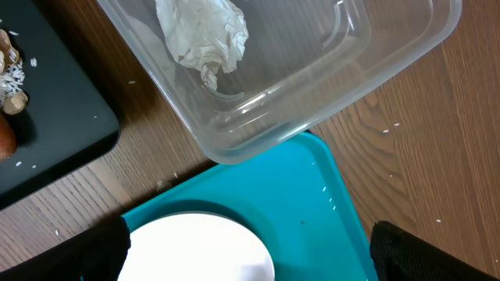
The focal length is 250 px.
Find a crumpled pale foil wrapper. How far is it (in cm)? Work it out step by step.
Pixel: (205, 35)
Opposite edges: (166, 46), (244, 46)
Size in the image = 244 - 166 = 78 px
Real size ≈ 6.0 cm
Distance = focal length · real size / size in the image = 250 · 6.0 / 78 = 19.2 cm
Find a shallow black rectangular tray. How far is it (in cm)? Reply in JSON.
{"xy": [47, 116], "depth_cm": 22.7}
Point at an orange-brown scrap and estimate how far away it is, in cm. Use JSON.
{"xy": [3, 139], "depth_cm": 20.7}
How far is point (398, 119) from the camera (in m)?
0.292
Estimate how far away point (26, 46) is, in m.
0.210
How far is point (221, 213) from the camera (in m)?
0.282
